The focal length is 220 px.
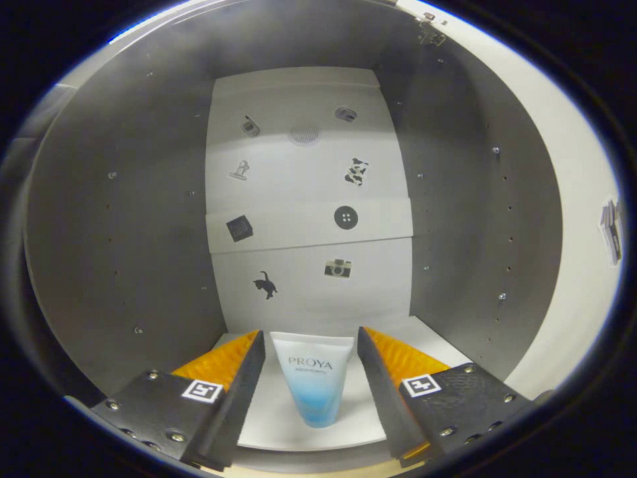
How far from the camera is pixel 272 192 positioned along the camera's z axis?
34.9cm

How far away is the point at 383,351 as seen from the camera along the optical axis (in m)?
0.105

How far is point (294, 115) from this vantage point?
1.149 ft

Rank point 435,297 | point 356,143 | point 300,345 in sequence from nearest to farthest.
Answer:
point 300,345, point 435,297, point 356,143

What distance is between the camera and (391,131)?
36.5 cm

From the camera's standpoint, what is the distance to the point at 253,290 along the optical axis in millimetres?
347

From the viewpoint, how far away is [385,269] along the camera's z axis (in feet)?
1.197

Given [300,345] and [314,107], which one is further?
[314,107]

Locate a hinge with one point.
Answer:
[430, 32]

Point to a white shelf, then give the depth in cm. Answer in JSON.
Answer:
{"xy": [306, 229], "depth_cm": 35.2}

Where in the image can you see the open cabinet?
(120,239)

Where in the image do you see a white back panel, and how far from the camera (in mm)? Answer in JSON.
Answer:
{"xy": [306, 186], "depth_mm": 353}

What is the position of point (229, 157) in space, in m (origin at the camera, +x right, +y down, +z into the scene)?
(-0.156, -0.170, 0.341)

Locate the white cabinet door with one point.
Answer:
(578, 219)

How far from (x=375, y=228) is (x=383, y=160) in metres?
0.146

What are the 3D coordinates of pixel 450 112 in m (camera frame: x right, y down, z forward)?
(0.173, -0.191, 0.195)

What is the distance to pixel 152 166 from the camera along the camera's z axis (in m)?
0.184

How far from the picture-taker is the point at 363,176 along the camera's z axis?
0.361m

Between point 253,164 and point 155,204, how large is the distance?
19.5 cm

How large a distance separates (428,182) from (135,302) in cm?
41.5

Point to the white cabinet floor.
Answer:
(279, 431)

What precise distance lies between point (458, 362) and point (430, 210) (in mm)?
258

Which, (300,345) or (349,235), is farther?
(349,235)
